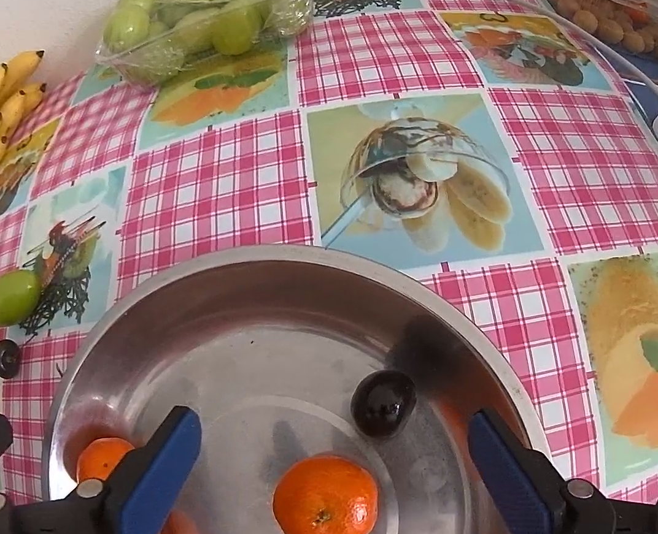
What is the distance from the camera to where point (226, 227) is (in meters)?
0.203

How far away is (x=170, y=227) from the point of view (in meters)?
0.210

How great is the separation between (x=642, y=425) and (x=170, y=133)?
340 mm

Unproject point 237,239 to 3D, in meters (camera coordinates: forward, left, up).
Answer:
(0.200, 0.049, 0.015)

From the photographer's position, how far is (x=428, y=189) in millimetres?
195

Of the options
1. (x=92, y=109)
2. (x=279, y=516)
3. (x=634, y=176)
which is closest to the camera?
(x=279, y=516)

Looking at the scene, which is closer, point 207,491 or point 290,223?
point 207,491

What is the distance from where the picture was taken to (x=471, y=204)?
0.616ft

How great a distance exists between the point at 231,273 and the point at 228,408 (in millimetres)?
63

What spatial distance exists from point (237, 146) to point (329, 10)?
18.0cm

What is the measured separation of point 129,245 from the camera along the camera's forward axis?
0.693ft

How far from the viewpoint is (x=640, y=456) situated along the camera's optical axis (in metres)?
0.121

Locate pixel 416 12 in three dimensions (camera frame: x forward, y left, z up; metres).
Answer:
(0.272, -0.075, 0.227)

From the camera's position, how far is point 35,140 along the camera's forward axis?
29.9cm

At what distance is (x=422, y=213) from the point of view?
0.190 metres

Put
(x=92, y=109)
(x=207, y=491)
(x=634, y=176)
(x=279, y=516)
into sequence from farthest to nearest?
(x=92, y=109) → (x=634, y=176) → (x=207, y=491) → (x=279, y=516)

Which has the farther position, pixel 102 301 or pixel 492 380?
pixel 102 301

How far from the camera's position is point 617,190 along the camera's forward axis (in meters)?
0.179

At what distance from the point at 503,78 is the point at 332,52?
126 millimetres

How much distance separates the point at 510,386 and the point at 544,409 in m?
0.044

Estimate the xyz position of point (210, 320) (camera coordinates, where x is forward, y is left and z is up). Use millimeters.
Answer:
(171, 56, -25)

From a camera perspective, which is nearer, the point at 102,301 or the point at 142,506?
the point at 142,506

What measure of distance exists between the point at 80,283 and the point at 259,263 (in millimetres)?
143
